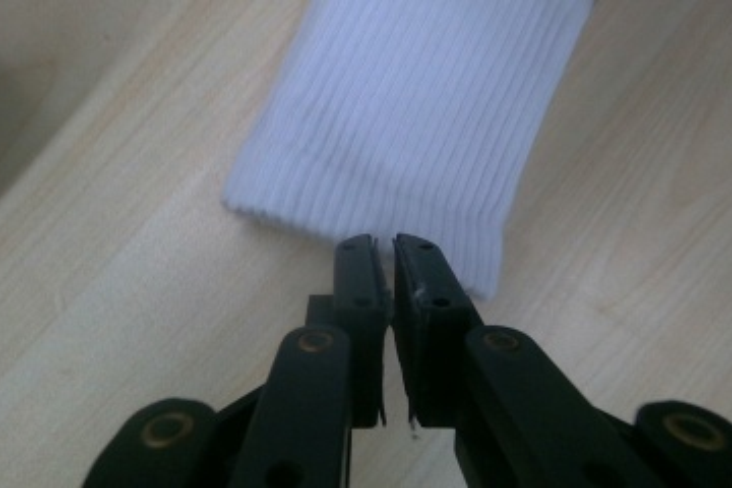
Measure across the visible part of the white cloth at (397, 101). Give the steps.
True size ≈ 7.2 cm
Endpoints: (284, 63), (529, 146)
Size in the image = √((529 - 284)² + (146 - 63)²) = 259 px
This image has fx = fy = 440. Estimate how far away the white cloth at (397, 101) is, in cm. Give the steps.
Depth = focal length × true size / size in the image = 440 × 7.2 / 259 = 12.2 cm
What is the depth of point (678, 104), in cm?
14.6
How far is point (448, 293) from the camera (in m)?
0.069
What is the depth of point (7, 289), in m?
0.117
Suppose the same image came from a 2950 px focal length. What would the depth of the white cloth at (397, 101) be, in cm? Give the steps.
Depth = focal length × true size / size in the image = 2950 × 7.2 / 259 = 82.0 cm
